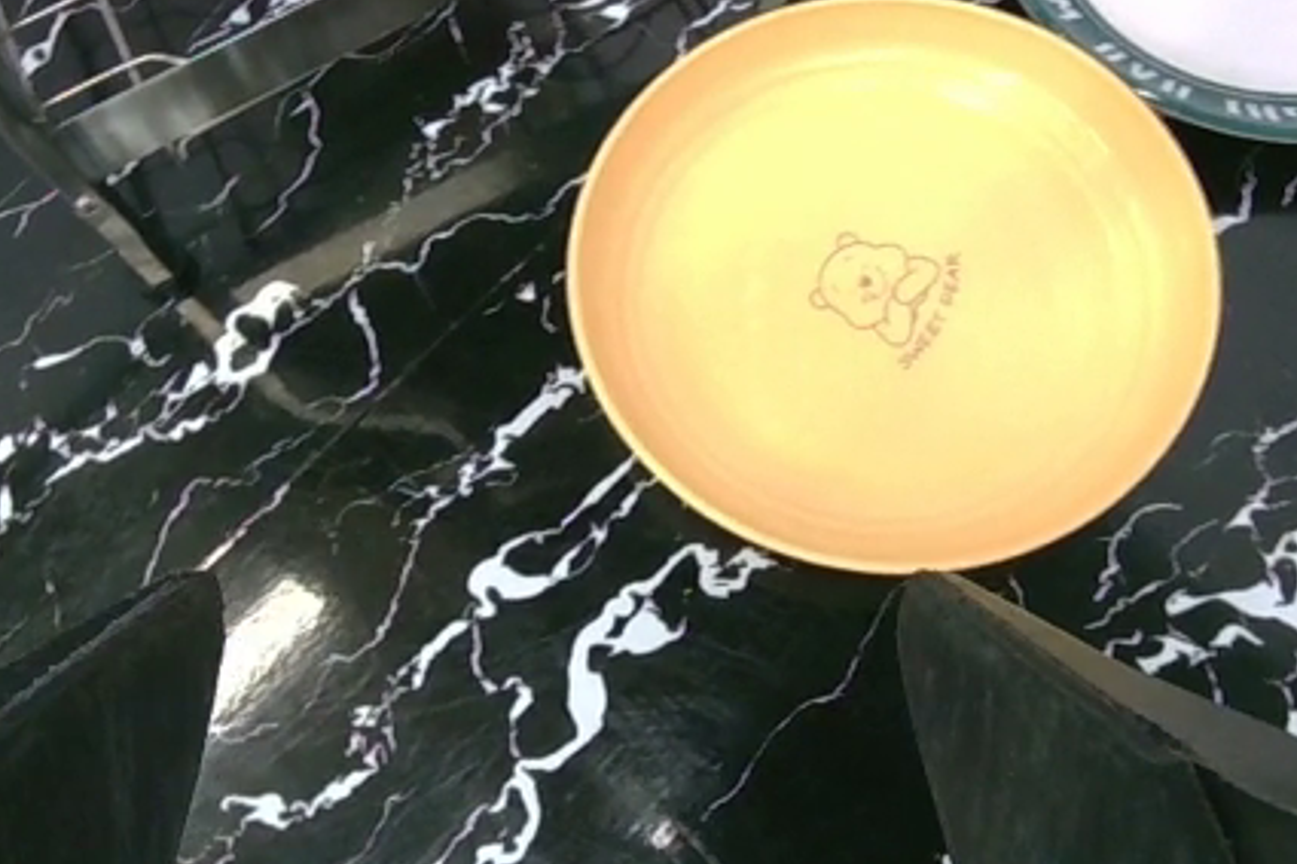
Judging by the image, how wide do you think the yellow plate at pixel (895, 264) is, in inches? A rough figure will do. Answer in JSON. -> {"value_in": 8}
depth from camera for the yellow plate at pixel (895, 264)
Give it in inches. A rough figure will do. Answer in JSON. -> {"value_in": 16}
